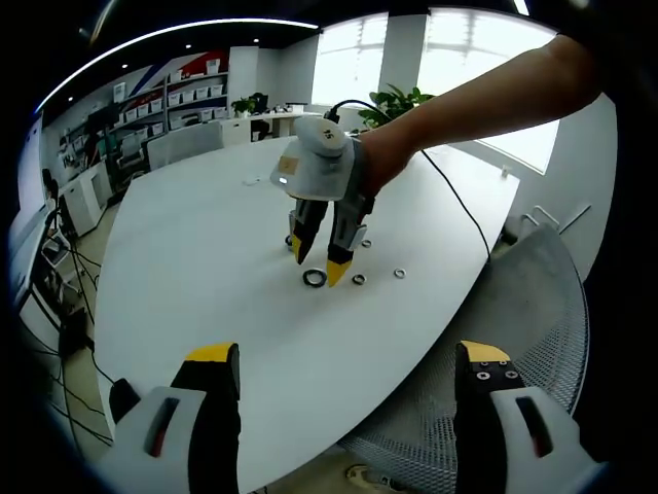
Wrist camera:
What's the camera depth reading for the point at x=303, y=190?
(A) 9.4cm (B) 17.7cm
(B)
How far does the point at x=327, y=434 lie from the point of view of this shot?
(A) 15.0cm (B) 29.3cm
(A)
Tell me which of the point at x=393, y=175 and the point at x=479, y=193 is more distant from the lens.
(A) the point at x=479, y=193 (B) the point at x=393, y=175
(A)
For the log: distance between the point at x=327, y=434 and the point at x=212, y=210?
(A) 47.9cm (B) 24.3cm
(A)
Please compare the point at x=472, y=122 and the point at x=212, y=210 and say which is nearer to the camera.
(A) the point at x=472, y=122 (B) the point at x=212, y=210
(A)
